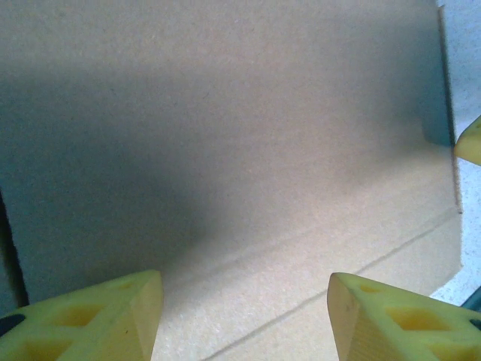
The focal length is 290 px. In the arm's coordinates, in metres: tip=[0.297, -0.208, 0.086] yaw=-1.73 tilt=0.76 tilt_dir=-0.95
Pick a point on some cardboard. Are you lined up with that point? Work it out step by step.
Cardboard: at (234, 148)
Spot straight below the gripper: (210, 270)
Error right in the image ≈ 0.011 m
Error up in the image ≈ 0.047 m
Image right, in the arm's axes = (cos(yaw), sin(yaw)) = (cos(-1.73), sin(-1.73)) = (-0.159, -0.987)
Image up, in the arm's axes = (-sin(yaw), cos(yaw)) = (0.987, -0.159)
Move = error right × image right + error up × image up = 0.011 × (-0.159, -0.987) + 0.047 × (0.987, -0.159) = (0.045, -0.018) m
Target = tip + move = (0.297, -0.208) + (0.045, -0.018) = (0.342, -0.226) m
Length of the move = √(0.045² + (-0.018)²) = 0.048 m
Lined up (within 0.02 m)? 0.048 ≥ 0.02, so no
